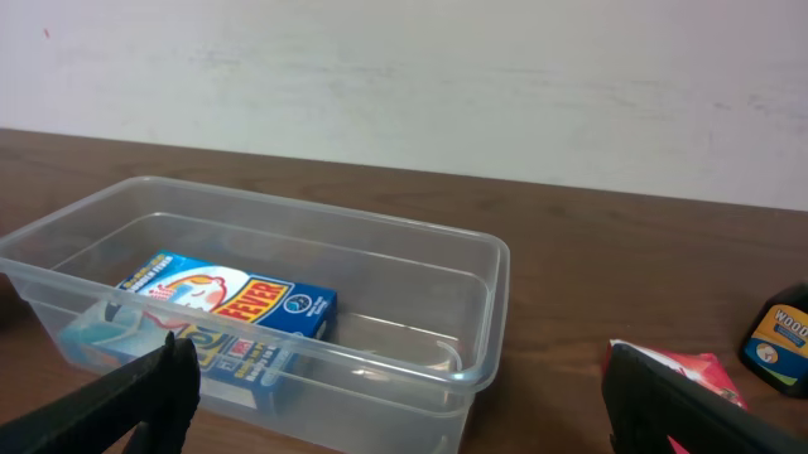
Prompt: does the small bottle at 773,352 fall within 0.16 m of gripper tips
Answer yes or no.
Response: No

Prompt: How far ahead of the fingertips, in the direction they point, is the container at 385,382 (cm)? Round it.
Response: 7 cm

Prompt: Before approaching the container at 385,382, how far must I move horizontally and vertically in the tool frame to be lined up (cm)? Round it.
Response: Left 1 cm; down 8 cm

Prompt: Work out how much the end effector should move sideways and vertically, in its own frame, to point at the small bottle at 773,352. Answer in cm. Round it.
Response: Right 27 cm; down 14 cm

